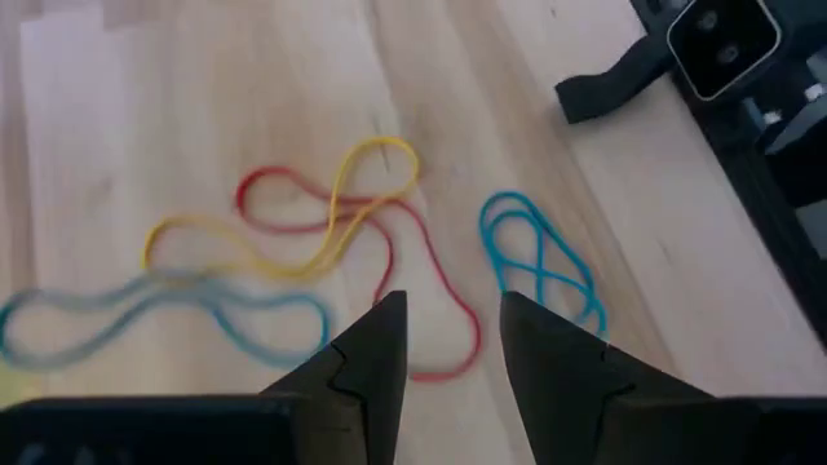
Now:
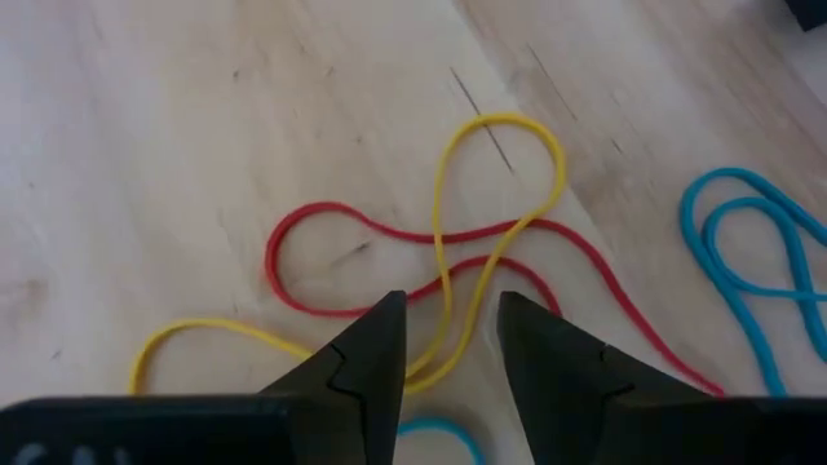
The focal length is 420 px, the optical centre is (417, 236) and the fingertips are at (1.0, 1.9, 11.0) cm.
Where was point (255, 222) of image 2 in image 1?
[238, 171]
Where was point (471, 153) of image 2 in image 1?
[367, 155]
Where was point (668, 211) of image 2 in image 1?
[473, 210]
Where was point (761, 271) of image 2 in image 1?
[519, 254]
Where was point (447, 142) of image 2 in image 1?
[355, 147]
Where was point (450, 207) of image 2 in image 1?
[346, 182]
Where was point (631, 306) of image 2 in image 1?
[436, 258]
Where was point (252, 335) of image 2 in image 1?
[221, 231]
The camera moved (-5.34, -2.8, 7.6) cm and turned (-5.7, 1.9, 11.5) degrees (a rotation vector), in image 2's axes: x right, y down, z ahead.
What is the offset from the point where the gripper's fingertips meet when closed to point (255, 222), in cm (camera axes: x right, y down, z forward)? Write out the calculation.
Same point in image 1: (238, 171)
Lens distortion: small
Corrected for the turn = (238, 171) rotated by (5.7, -1.9, -11.5) degrees = (204, 166)
Disparity in y = 166 - 222 = -56 px
Pixels from centre = 166 - 236 = -70 px
Depth = (focal length · move down - pixels from centre · move ahead) / disparity = (420 · (-2.8) - (-70) · 7.6) / (-56) = (-1176 - (-532)) / (-56) = -644 / (-56) = 11.5 cm
Right of the camera = (x - centre x) · depth / focal length = (255 - 417) · 11.5 / 420 = -4.4 cm
Down from the camera = (y - centre y) · depth / focal length = (222 - 236) · 11.5 / 420 = -0.4 cm
Offset = (right, down, depth) - fingertips = (-4.4, -0.4, 11.5) - (1.0, 1.9, 11.0) = (-5.4, -2.3, 0.5) cm
Between the fingers? no
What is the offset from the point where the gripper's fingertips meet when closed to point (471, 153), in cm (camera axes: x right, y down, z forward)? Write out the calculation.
Same point in image 1: (367, 155)
Lens distortion: small
Corrected for the turn = (367, 155) rotated by (5.7, -1.9, -11.5) degrees = (332, 124)
Disparity in x = 332 - 471 = -139 px
Pixels from centre = 332 - 417 = -85 px
Depth = (focal length · move right - pixels from centre · move ahead) / disparity = (420 · (-5.34) - (-85) · 7.6) / (-139) = (-2242.8 - (-646)) / (-139) = -1596.8 / (-139) = 11.5 cm
Right of the camera = (x - centre x) · depth / focal length = (471 - 417) · 11.5 / 420 = 1.5 cm
Down from the camera = (y - centre y) · depth / focal length = (153 - 236) · 11.5 / 420 = -2.3 cm
Offset = (right, down, depth) - fingertips = (1.5, -2.3, 11.5) - (1.0, 1.9, 11.0) = (0.5, -4.2, 0.5) cm
Between the fingers? no
